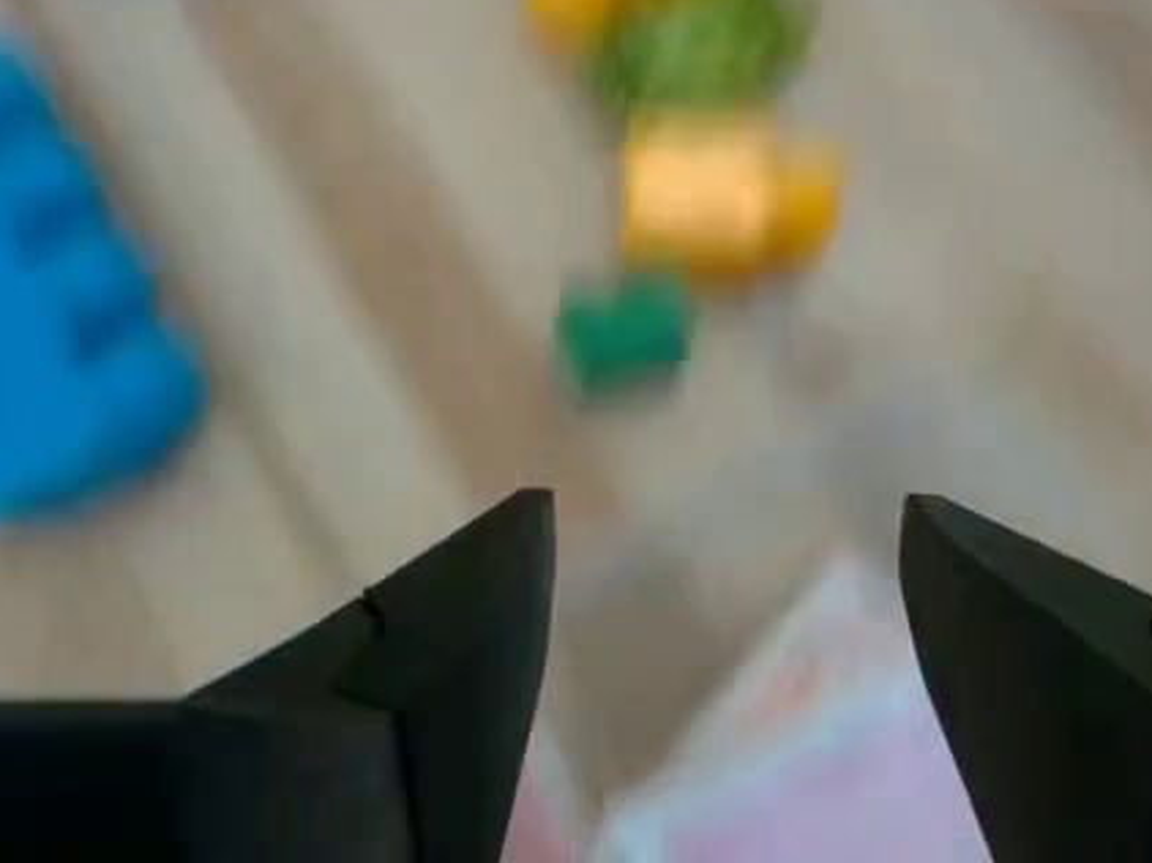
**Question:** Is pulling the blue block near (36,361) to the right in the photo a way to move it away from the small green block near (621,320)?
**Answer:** No.

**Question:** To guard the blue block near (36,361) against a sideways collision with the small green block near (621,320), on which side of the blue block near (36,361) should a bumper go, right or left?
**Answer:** Right.

